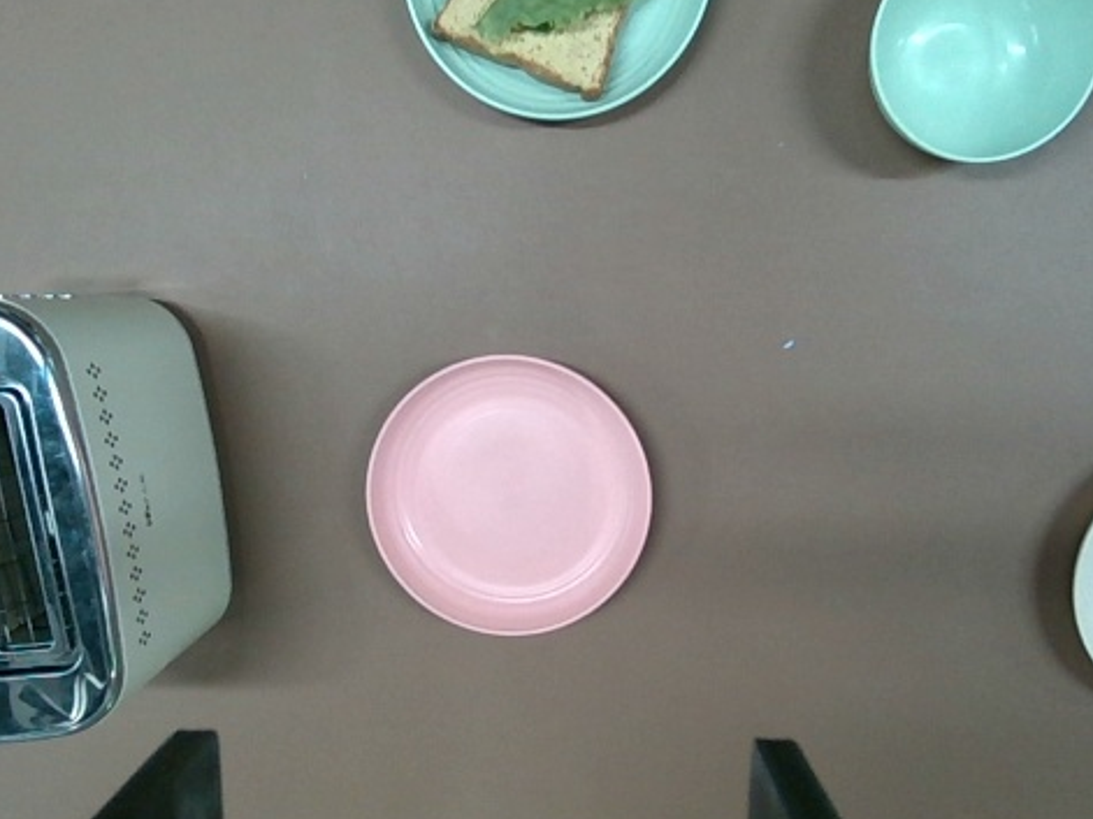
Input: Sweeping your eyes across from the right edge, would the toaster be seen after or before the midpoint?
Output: After
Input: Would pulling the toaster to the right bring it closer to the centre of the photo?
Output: Yes
